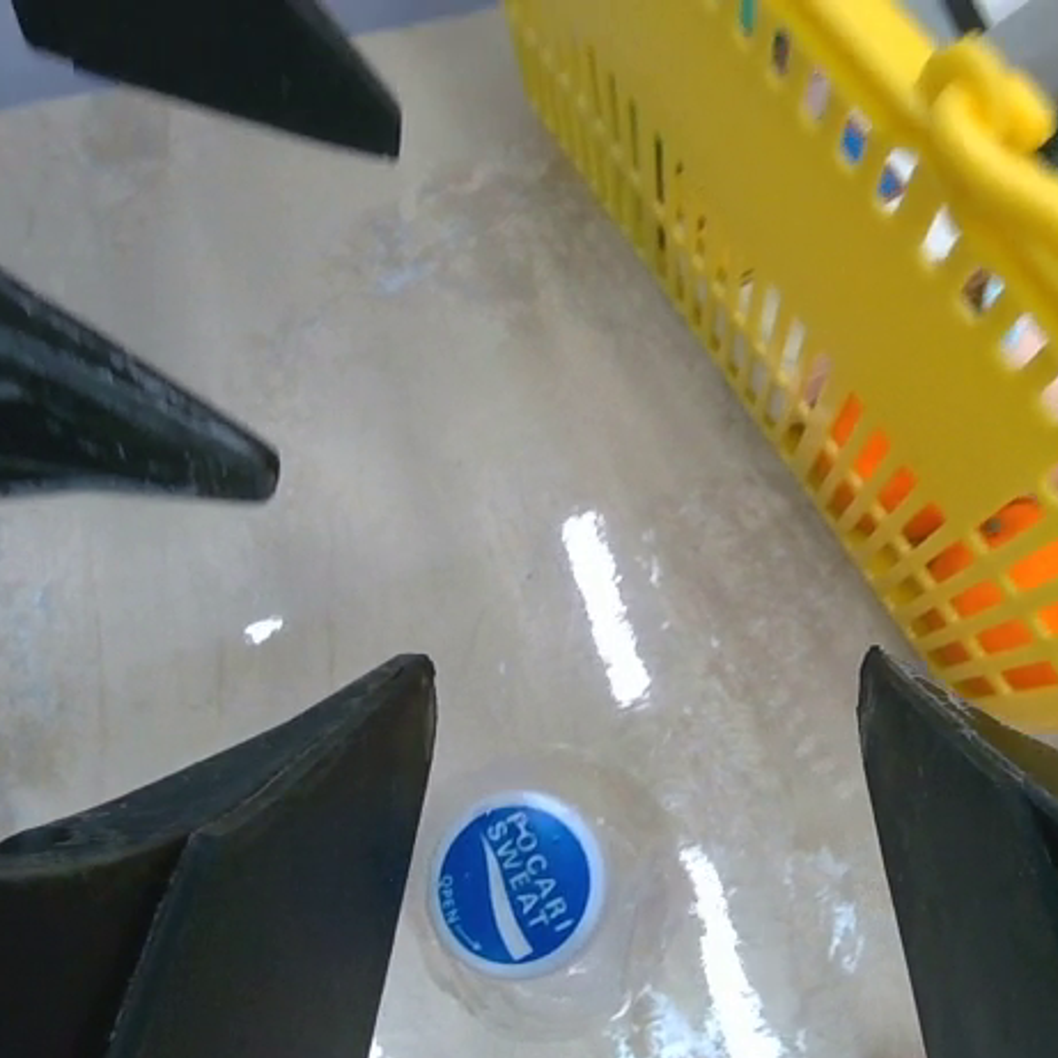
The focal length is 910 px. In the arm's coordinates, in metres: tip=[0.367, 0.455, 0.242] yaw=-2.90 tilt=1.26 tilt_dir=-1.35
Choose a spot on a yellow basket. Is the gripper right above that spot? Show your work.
Yellow basket: at (708, 115)
Going straight down, the gripper lands at: (606, 817)
Offset right in the picture ≈ 0.022 m
Offset up in the picture ≈ 0.190 m
Picture right, in the arm's axes = (cos(yaw), sin(yaw)) = (cos(-2.90), sin(-2.90)) = (-0.971, -0.239)
Picture up, in the arm's axes = (-sin(yaw), cos(yaw)) = (0.239, -0.971)
Move = offset right × picture right + offset up × picture up = 0.022 × (-0.971, -0.239) + 0.190 × (0.239, -0.971) = (0.024, -0.190) m
Target = tip + move = (0.367, 0.455) + (0.024, -0.190) = (0.391, 0.265) m
Distance to move = √(0.024² + (-0.190)²) = 0.192 m
Lined up (within 0.02 m)? 0.192 ≥ 0.02, so no
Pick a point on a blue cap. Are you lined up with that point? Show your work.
Blue cap: at (519, 873)
Going straight down, the gripper lands at: (606, 817)
Offset right in the picture ≈ -0.019 m
Offset up in the picture ≈ -0.031 m
Picture right, in the arm's axes = (cos(yaw), sin(yaw)) = (cos(-2.90), sin(-2.90)) = (-0.971, -0.239)
Picture up, in the arm's axes = (-sin(yaw), cos(yaw)) = (0.239, -0.971)
Move = offset right × picture right + offset up × picture up = -0.019 × (-0.971, -0.239) + (-0.031) × (0.239, -0.971) = (0.011, 0.035) m
Target = tip + move = (0.367, 0.455) + (0.011, 0.035) = (0.378, 0.490) m
Distance to move = √(0.011² + 0.035²) = 0.037 m
Lined up (within 0.02 m)? 0.037 ≥ 0.02, so no
